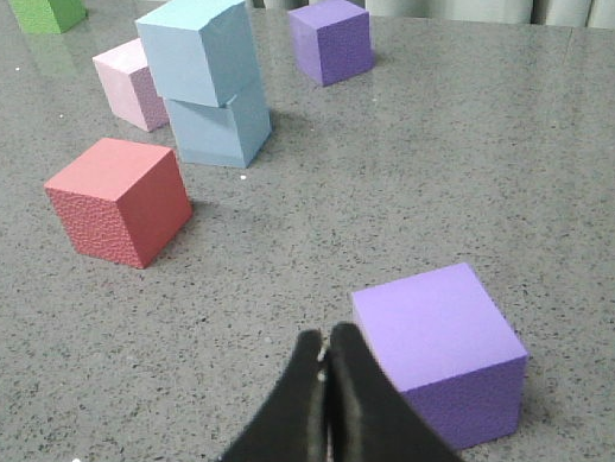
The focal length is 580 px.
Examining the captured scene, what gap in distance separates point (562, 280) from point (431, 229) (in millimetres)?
89

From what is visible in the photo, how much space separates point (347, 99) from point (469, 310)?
0.333 m

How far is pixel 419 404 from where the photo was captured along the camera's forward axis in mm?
250

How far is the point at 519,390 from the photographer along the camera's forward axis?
0.859 ft

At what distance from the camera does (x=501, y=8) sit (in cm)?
64.6

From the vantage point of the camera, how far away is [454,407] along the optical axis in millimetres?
258

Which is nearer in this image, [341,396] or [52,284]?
[341,396]

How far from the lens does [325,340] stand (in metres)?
0.327

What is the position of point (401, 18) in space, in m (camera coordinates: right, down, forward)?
(0.113, -0.253, 0.689)

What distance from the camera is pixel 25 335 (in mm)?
373

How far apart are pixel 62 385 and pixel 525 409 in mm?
252

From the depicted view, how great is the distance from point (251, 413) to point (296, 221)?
0.511 feet

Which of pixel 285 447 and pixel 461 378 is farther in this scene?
pixel 461 378

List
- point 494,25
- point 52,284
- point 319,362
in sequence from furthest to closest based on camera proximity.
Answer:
point 494,25 > point 52,284 > point 319,362

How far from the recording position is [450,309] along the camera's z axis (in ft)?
0.885

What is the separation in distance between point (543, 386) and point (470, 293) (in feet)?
0.237

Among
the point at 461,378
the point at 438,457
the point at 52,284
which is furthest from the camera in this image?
the point at 52,284

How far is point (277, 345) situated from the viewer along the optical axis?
1.126 ft

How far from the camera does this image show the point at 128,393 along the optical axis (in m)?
0.330

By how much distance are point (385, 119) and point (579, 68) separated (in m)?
0.200

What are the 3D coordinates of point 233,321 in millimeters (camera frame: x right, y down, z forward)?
(-45, 55, 361)

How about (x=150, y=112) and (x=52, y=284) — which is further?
(x=150, y=112)

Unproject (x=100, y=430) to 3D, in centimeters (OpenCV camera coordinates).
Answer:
(-10.8, 10.4, 31.5)
